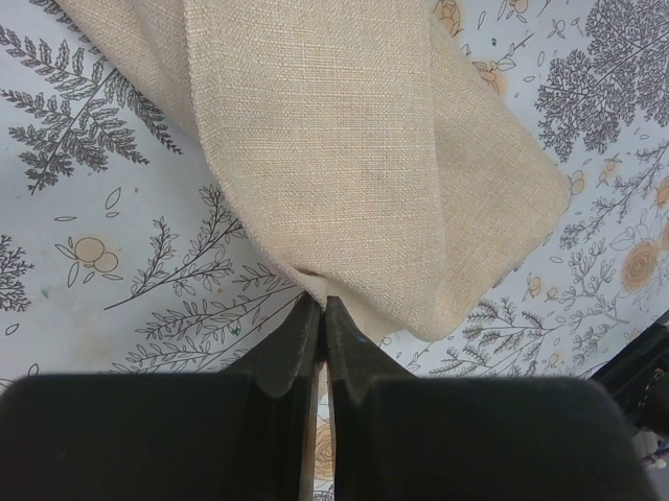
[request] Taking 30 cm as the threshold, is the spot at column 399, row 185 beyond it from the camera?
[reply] no
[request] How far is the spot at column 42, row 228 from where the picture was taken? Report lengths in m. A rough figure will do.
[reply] 0.15 m
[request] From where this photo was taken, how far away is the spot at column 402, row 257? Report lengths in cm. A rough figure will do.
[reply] 16 cm
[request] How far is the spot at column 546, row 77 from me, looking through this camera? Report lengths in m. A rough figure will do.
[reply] 0.22 m
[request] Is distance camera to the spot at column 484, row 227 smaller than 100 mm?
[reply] no
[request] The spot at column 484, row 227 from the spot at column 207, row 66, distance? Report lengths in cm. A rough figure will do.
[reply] 14 cm
